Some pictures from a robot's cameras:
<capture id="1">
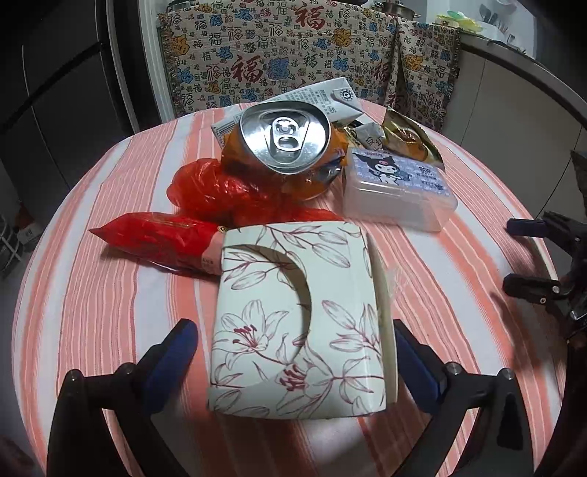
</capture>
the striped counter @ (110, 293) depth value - 11 cm.
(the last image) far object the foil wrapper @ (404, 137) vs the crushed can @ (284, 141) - The foil wrapper.
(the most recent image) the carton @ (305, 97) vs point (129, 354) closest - Point (129, 354).
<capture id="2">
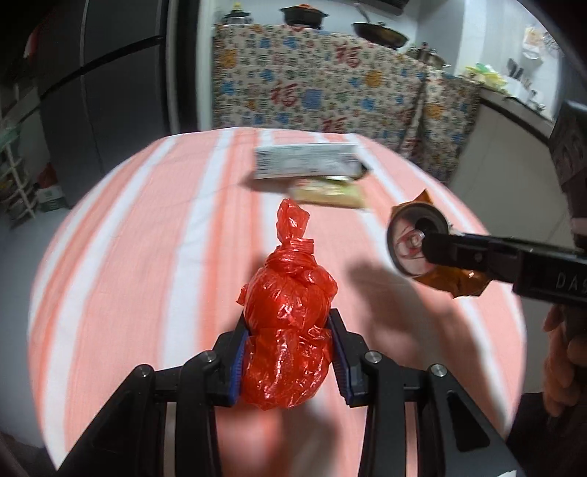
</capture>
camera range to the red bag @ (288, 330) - 9 cm.
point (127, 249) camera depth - 19 cm.
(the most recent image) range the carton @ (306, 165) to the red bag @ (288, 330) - 20 cm.
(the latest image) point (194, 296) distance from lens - 17 cm.
